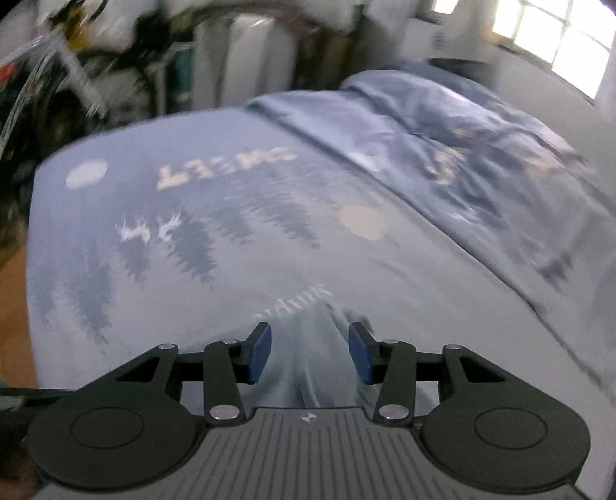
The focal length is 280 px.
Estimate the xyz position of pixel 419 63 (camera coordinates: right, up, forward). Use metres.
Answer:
(0.468, 0.840, 0.941)

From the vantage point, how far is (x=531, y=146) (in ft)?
1.934

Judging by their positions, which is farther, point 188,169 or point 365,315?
point 188,169

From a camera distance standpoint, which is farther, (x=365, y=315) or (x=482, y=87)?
(x=482, y=87)

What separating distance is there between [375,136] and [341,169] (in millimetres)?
219

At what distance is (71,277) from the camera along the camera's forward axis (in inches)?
10.34

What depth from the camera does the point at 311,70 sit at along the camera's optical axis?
1.119 meters

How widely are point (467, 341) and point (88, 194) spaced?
61.1 cm

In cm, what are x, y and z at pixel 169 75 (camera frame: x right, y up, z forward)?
(-73.7, 98.7, 116.3)

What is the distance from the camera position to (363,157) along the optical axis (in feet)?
1.987

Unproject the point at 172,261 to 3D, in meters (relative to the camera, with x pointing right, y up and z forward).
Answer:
(-0.163, 0.000, 0.318)

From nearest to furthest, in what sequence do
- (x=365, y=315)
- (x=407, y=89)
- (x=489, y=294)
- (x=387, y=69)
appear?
1. (x=365, y=315)
2. (x=489, y=294)
3. (x=407, y=89)
4. (x=387, y=69)

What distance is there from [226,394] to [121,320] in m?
0.256

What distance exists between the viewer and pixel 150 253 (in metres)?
0.319

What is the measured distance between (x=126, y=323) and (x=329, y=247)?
27.5cm

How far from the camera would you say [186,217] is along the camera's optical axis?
1.232ft

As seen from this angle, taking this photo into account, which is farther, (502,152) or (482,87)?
(482,87)

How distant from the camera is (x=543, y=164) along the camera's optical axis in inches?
21.64

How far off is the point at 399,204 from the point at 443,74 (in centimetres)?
83.5

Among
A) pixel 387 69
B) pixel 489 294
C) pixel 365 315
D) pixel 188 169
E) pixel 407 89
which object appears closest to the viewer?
pixel 365 315

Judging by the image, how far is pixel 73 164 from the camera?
41.5 centimetres

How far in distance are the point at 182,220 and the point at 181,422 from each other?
1.186 feet

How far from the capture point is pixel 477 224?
0.533 meters
